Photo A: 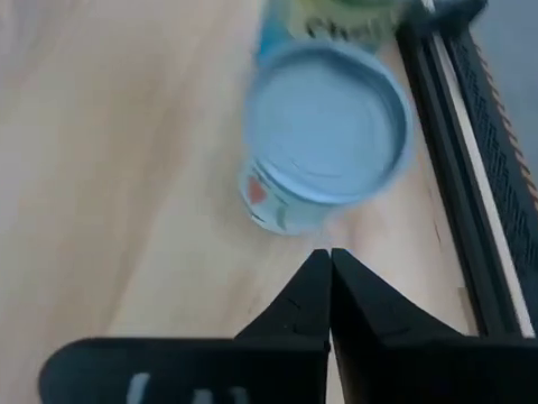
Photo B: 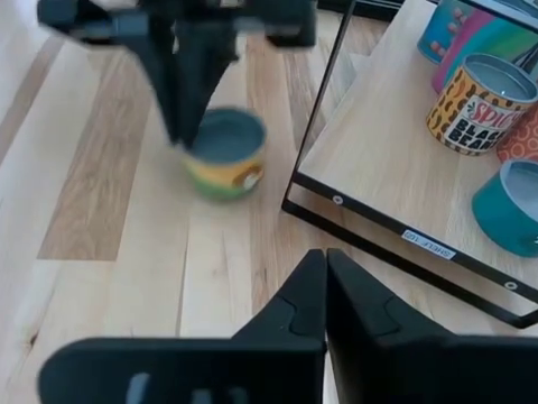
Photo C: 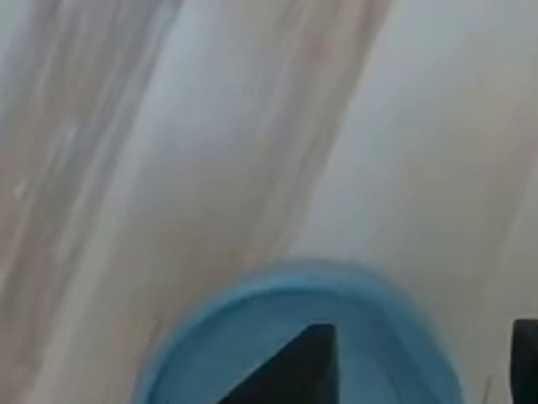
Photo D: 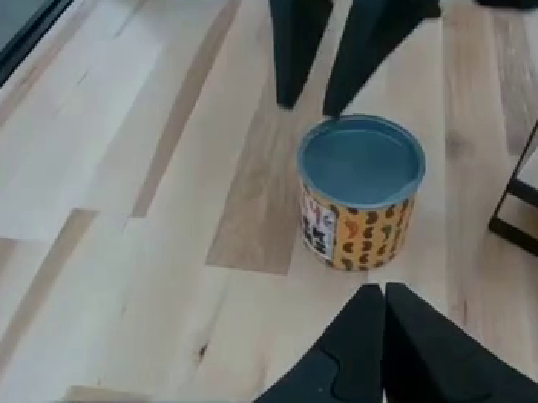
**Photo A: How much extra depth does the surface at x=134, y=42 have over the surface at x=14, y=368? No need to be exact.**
around 45 mm

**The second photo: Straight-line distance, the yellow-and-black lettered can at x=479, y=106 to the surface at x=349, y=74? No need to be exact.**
around 193 mm

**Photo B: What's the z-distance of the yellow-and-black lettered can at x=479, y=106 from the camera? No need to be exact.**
around 277 mm

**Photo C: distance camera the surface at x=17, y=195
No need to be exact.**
around 202 mm

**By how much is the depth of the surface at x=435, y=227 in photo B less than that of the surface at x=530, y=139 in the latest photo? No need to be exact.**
59 mm

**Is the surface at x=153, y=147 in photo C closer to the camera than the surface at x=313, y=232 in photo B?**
yes

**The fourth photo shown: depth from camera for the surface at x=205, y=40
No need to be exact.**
around 435 mm

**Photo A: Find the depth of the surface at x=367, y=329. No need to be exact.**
around 65 mm

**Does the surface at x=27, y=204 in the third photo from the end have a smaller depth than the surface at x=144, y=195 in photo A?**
no

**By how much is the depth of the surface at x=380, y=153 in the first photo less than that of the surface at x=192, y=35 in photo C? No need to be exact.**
81 mm

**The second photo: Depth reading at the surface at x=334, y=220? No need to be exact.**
around 302 mm

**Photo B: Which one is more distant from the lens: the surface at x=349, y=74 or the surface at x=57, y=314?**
the surface at x=349, y=74

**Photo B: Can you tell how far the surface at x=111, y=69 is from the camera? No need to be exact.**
around 367 mm

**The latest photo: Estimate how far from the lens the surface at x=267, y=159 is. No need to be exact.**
around 344 mm

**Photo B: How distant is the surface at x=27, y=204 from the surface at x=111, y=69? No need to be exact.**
around 171 mm

